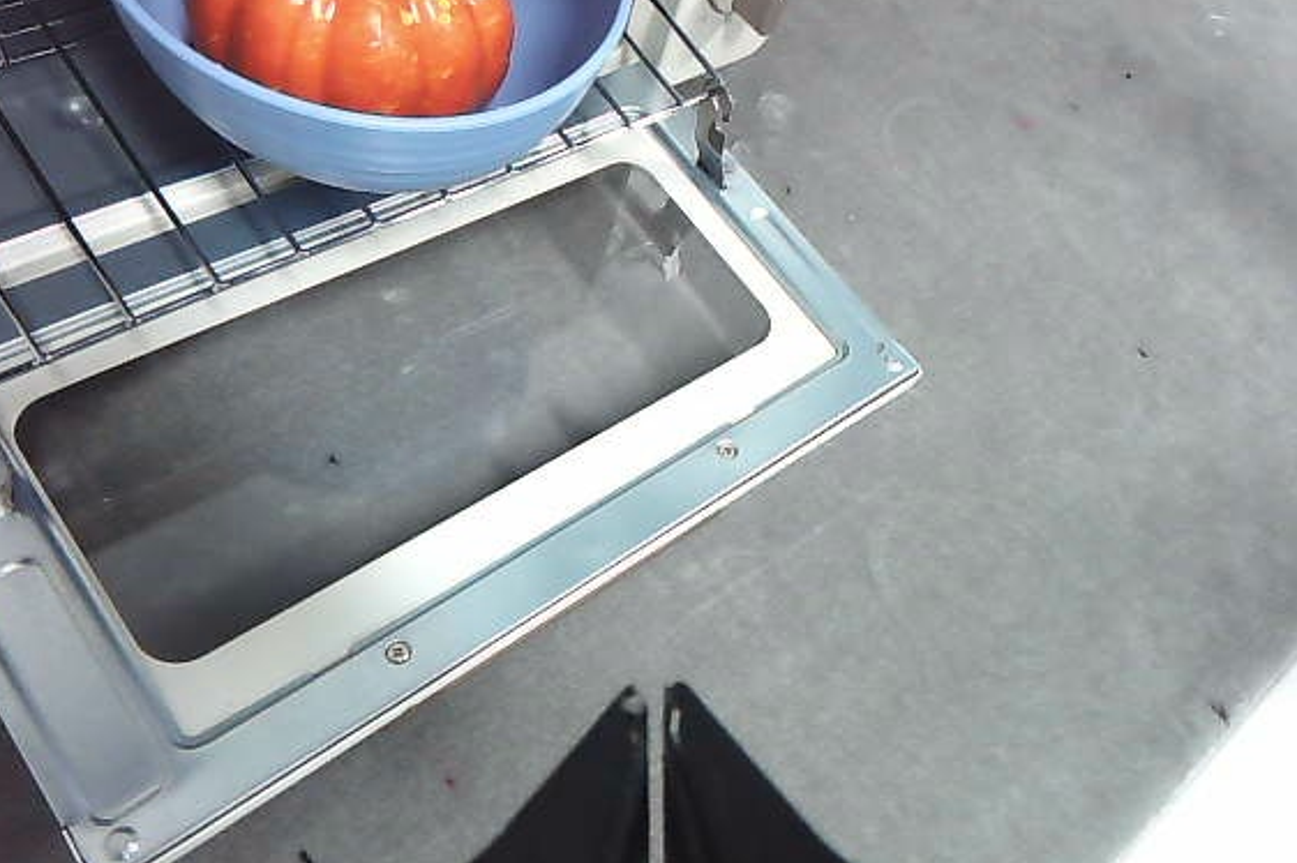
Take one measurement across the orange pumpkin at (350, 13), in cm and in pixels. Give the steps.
True span ≈ 8.4 cm
Edges: (190, 13), (511, 13)
Apparent span = 511 - 190 = 321 px
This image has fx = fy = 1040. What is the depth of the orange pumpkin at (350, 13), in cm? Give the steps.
Depth = focal length * true span / apparent span = 1040 * 8.4 / 321 = 27.2 cm
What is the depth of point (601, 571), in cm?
30.5
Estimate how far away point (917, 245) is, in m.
0.463
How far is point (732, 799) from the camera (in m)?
0.091
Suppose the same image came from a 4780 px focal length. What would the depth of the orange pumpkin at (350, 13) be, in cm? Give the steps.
Depth = focal length * true span / apparent span = 4780 * 8.4 / 321 = 125.1 cm
